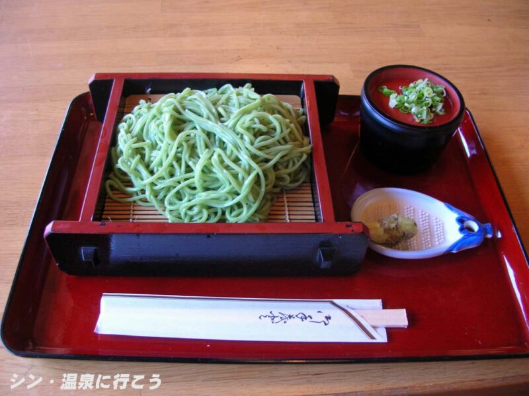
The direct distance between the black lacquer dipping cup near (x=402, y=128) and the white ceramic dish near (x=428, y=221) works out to 8 cm.
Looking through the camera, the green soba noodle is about 50 cm away.
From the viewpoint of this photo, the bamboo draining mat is 51 cm away.
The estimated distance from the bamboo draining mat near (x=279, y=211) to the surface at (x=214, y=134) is 8 cm.
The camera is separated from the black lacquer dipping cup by 51 cm.
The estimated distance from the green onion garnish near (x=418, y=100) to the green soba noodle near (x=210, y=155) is 17 cm.
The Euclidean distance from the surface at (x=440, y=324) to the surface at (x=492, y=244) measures 9 cm.
